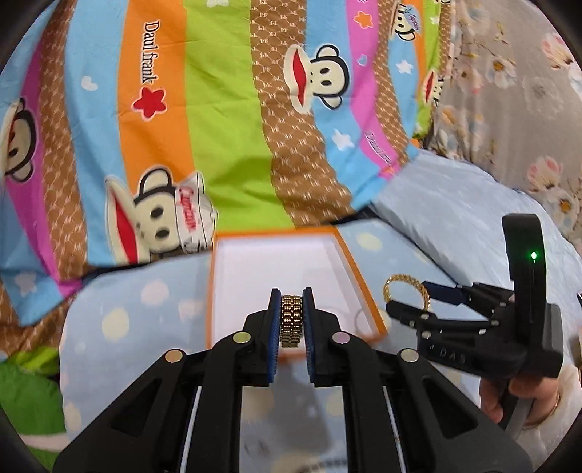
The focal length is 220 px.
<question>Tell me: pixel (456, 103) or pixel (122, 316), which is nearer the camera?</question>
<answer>Pixel (122, 316).</answer>
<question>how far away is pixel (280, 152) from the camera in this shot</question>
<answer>About 0.422 m.</answer>
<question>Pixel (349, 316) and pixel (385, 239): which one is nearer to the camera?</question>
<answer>Pixel (349, 316).</answer>
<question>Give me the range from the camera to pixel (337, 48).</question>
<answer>About 0.427 m.</answer>
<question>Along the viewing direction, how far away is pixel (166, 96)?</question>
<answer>About 0.303 m.</answer>
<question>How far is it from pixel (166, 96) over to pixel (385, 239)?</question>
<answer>About 0.502 m.</answer>
